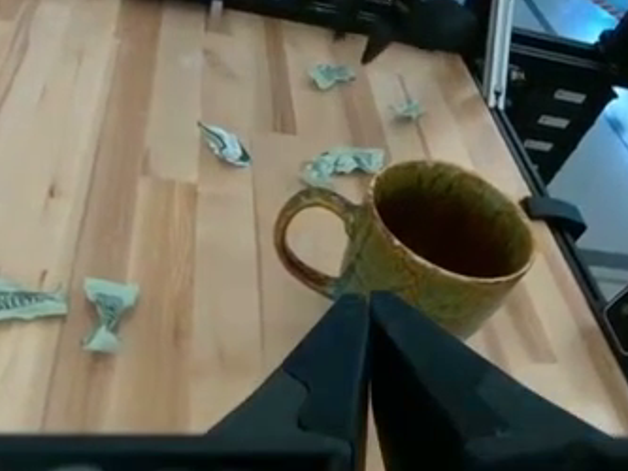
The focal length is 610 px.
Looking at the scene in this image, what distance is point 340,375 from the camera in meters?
0.073

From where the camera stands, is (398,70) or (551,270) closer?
(551,270)

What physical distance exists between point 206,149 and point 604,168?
221.1 centimetres

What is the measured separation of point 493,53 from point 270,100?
0.963 ft

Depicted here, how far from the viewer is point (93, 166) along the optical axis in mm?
456

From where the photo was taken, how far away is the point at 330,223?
485 mm

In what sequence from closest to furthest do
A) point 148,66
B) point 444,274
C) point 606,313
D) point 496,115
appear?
point 444,274
point 606,313
point 148,66
point 496,115

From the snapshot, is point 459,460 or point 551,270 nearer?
point 459,460

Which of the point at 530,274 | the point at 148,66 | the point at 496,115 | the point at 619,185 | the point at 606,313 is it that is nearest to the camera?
the point at 606,313

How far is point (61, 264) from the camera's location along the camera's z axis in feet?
1.279

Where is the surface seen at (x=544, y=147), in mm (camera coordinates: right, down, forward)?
(322, -123, 847)

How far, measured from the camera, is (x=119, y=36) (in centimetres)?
58.5

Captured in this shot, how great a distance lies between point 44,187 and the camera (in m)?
0.430

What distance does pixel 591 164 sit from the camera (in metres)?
2.341

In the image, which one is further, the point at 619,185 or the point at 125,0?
the point at 619,185

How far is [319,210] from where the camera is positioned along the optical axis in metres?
0.491

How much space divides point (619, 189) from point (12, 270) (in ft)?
7.635

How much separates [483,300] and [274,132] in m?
0.279

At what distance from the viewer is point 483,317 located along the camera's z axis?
35.1 centimetres

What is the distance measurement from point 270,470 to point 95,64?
56.9cm

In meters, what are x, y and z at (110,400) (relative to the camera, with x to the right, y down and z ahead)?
(-0.112, 0.091, 0.340)

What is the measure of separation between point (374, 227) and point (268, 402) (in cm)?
27.6

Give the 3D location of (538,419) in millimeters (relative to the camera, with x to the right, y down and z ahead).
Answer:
(23, 19, 63)
